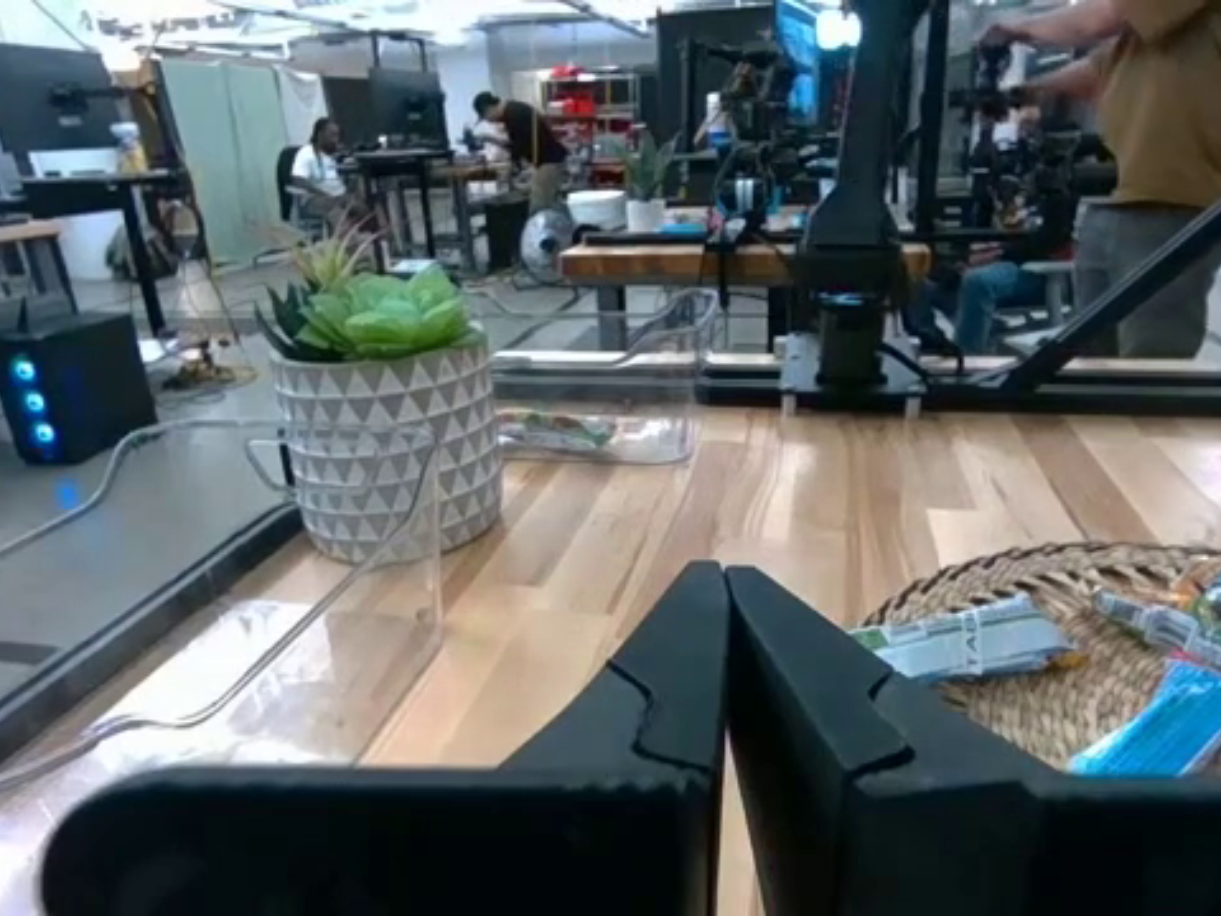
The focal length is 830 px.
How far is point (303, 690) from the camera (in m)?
0.391
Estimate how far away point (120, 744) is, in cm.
35.9
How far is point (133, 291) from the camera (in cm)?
480.6
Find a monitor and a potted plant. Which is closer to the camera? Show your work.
Monitor: at (47, 85), depth ≈ 371.9 cm
Potted plant: at (380, 344), depth ≈ 46.4 cm
Comparison: 46.4 < 371.9
Closer: potted plant
